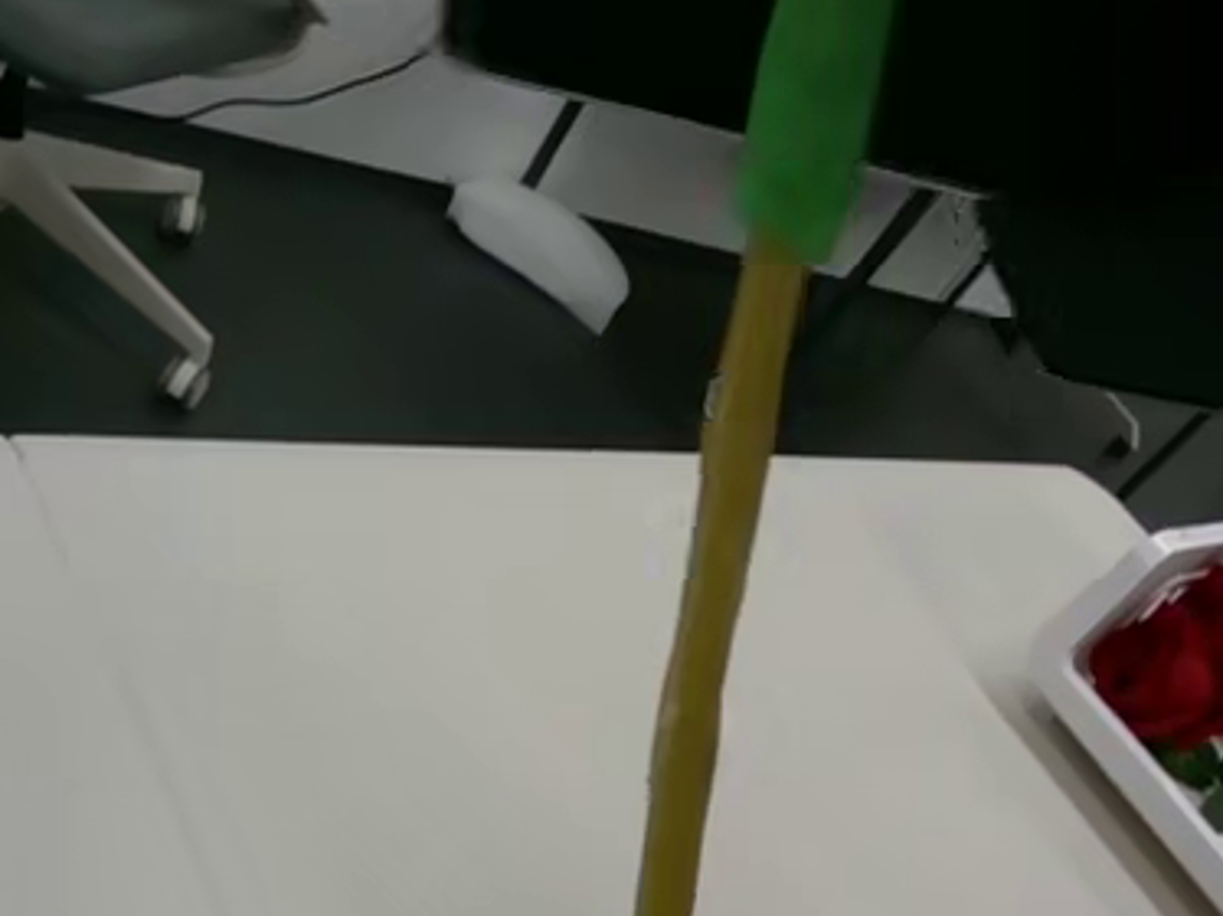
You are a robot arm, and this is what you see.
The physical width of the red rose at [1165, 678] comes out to 8 centimeters.
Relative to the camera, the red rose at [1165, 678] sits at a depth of 70 centimeters.
